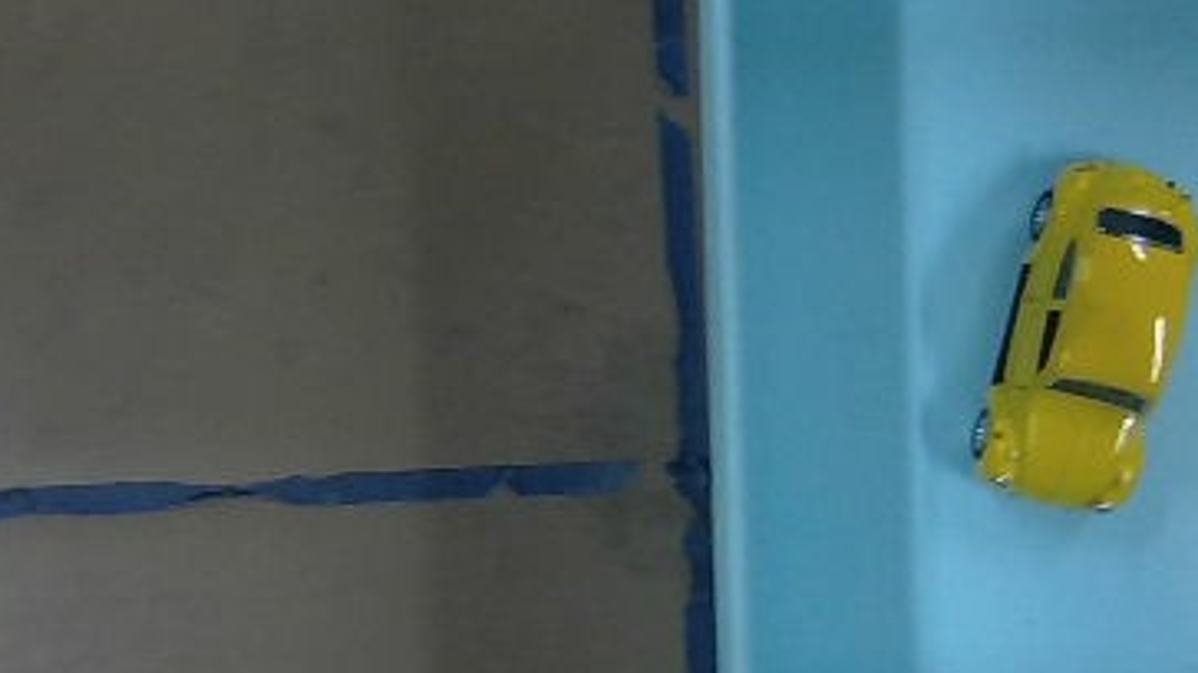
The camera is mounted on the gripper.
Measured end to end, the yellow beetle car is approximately 0.103 meters.
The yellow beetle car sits 0.441 meters from the camera.
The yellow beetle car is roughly 0.048 meters across.
